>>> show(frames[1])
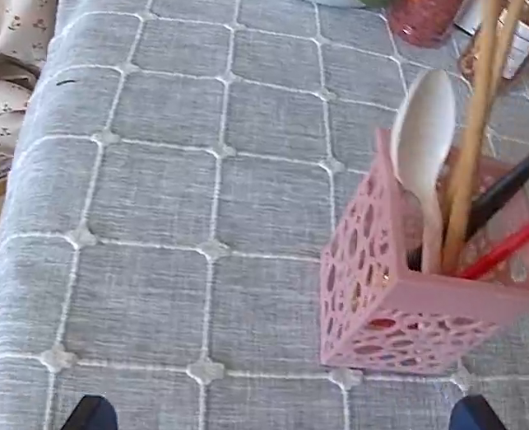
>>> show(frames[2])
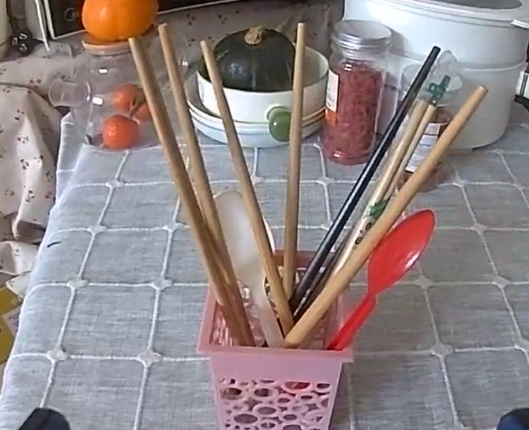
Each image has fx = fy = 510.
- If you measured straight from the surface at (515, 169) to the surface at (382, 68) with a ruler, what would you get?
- about 20.1 centimeters
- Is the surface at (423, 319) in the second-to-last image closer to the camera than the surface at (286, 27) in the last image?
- yes
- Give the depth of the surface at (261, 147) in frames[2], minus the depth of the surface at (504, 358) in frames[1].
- 28.1 centimeters
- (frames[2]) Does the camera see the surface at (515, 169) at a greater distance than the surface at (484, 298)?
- yes
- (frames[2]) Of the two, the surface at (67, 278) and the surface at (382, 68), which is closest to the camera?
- the surface at (67, 278)
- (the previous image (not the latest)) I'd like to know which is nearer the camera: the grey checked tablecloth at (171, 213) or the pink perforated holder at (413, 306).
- the pink perforated holder
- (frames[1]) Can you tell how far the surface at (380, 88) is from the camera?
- about 38.5 centimeters
